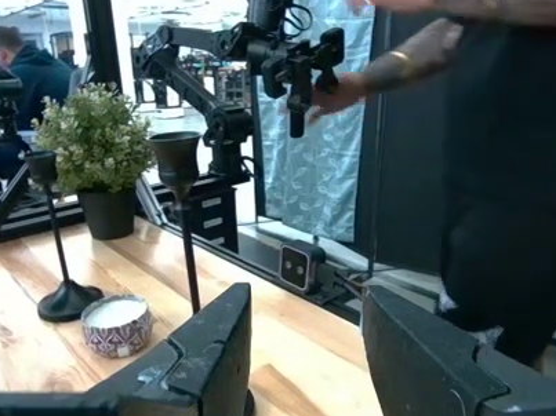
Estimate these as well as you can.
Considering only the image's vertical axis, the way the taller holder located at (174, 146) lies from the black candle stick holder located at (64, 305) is up.
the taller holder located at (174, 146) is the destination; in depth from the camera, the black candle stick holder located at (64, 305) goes closer
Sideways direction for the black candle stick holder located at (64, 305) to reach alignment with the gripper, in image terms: right.
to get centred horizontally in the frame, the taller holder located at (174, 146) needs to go right.
